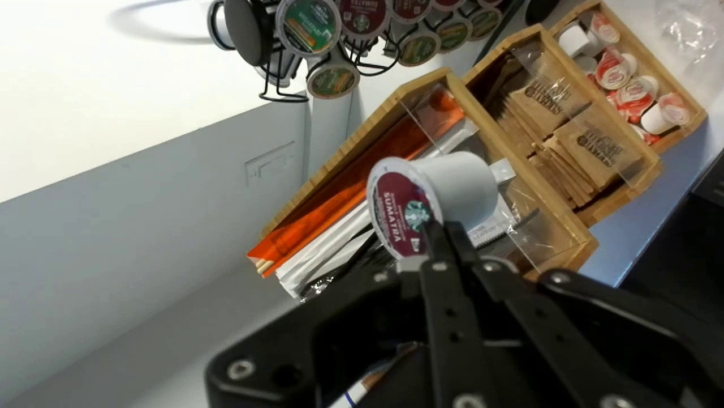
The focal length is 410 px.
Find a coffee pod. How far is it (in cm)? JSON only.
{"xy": [441, 188], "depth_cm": 17.2}
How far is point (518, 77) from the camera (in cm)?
38.6
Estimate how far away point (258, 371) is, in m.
0.085
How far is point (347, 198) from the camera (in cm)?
34.2
